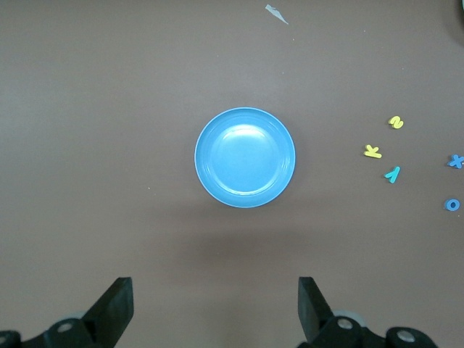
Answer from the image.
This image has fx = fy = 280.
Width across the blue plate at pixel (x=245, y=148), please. 7.7 inches.
